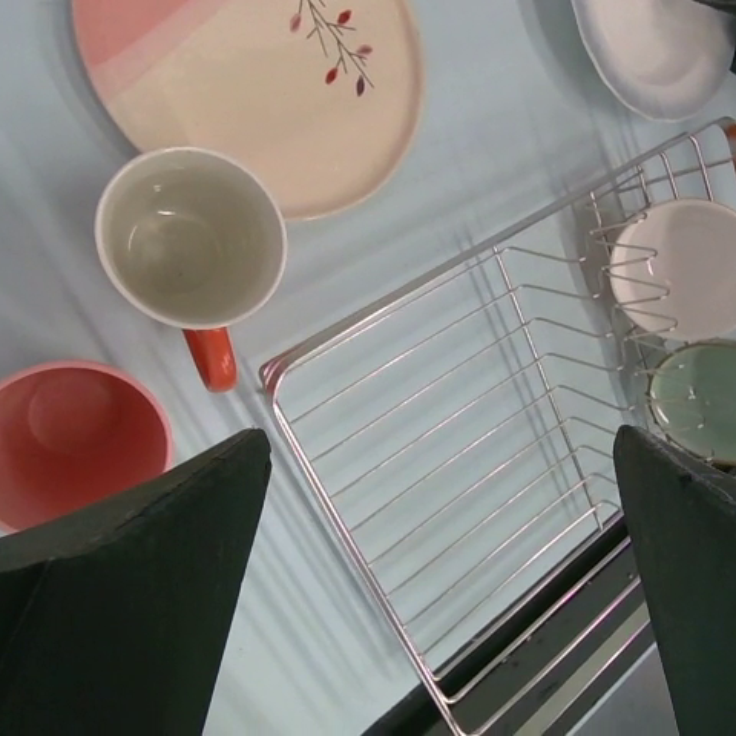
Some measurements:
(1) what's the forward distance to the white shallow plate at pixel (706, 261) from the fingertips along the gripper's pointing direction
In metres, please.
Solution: approximately 0.279 m
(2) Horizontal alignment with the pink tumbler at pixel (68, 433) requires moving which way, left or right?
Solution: left
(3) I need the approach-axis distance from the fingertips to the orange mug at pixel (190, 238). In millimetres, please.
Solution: approximately 208 mm
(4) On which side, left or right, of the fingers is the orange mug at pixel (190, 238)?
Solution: left
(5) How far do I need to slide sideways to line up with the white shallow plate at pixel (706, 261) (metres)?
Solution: 0.204 m to the right
